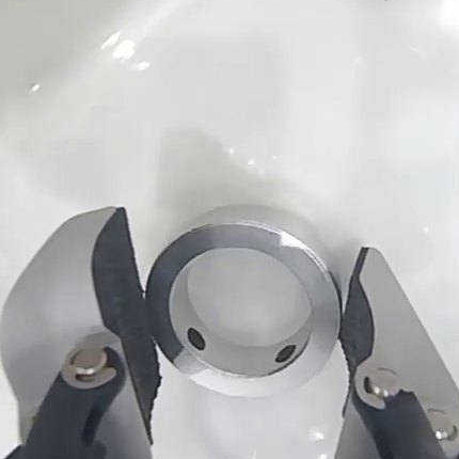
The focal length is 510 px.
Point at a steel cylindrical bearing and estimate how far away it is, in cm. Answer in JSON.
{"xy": [209, 357], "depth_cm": 13.7}
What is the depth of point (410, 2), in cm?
11.2
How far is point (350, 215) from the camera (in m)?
0.132
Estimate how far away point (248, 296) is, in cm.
14.1
